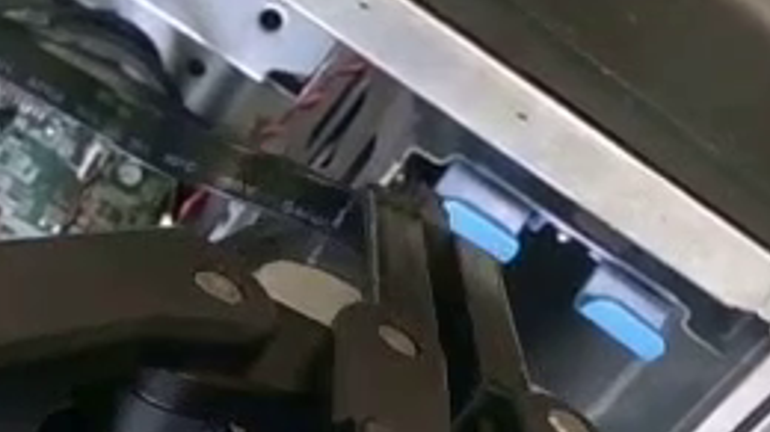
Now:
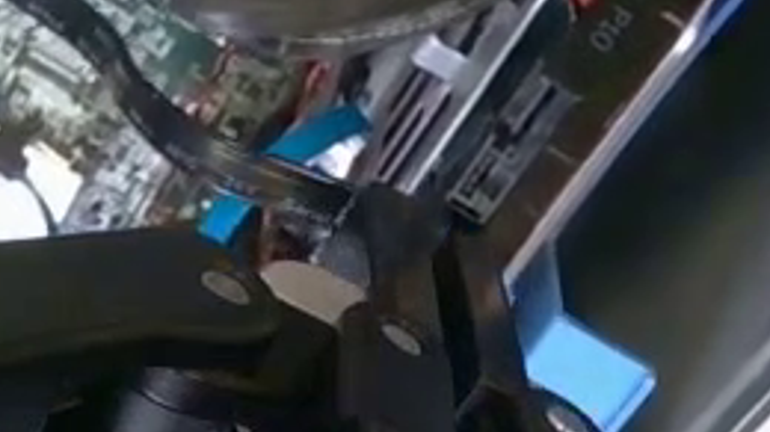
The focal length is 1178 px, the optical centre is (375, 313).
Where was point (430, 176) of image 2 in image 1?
hidden
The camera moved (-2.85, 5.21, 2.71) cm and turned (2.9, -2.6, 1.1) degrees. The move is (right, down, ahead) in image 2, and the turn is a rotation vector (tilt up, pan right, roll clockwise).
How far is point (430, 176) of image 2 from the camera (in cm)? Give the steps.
Match in image 1: hidden, so can't triangulate
Depth by eye ≈ 20.1 cm
